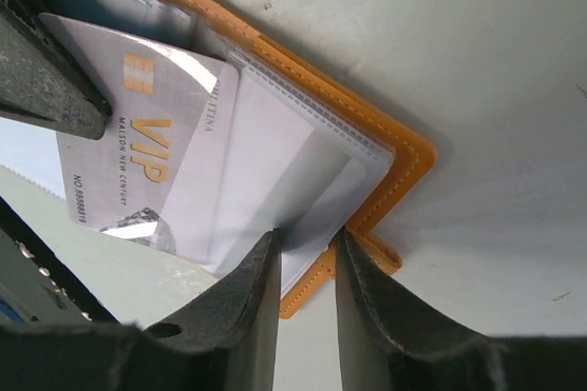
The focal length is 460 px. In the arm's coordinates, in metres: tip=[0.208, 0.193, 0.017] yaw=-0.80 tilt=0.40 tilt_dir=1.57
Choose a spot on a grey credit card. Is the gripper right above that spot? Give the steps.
Grey credit card: pixel (130, 160)
Spot straight below the gripper: (307, 238)
Gap right in the image ≈ -0.060 m
Gap up in the image ≈ 0.020 m
Image right, in the arm's axes = (cos(yaw), sin(yaw)) = (cos(-0.80), sin(-0.80)) = (0.697, -0.717)
Image up, in the arm's axes = (-sin(yaw), cos(yaw)) = (0.717, 0.697)
Move = gap right * image right + gap up * image up = -0.060 * (0.697, -0.717) + 0.020 * (0.717, 0.697) = (-0.027, 0.057) m
Goal = tip + move = (0.208, 0.193) + (-0.027, 0.057) = (0.181, 0.250) m
Distance to move = sqrt((-0.027)^2 + 0.057^2) = 0.063 m
Lined up (within 0.02 m)? 0.063 >= 0.02, so no
